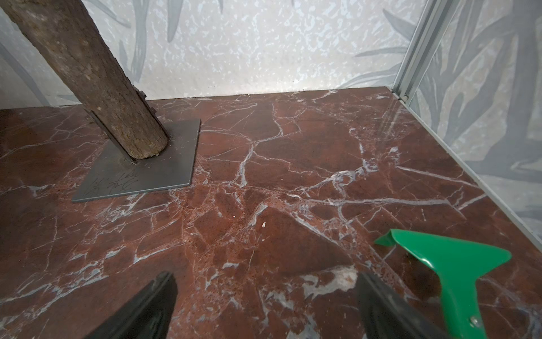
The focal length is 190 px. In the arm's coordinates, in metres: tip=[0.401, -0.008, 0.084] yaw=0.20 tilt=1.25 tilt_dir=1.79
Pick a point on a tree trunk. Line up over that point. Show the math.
Tree trunk: at (57, 25)
Going straight down, the gripper lands at: (272, 315)
Error right in the picture ≈ -0.175 m
Error up in the picture ≈ 0.165 m
Picture right, in the arm's axes = (cos(yaw), sin(yaw)) = (cos(0.20), sin(0.20)) = (0.980, 0.199)
Picture up, in the arm's axes = (-sin(yaw), cos(yaw)) = (-0.199, 0.980)
Move = error right · picture right + error up · picture up = -0.175 · (0.980, 0.199) + 0.165 · (-0.199, 0.980) = (-0.204, 0.127) m
Goal = tip + move = (0.401, -0.008) + (-0.204, 0.127) = (0.197, 0.119) m
Distance to move = √((-0.204)² + 0.127²) = 0.240 m
Lined up already (within 0.02 m)? 0.240 ≥ 0.02, so no
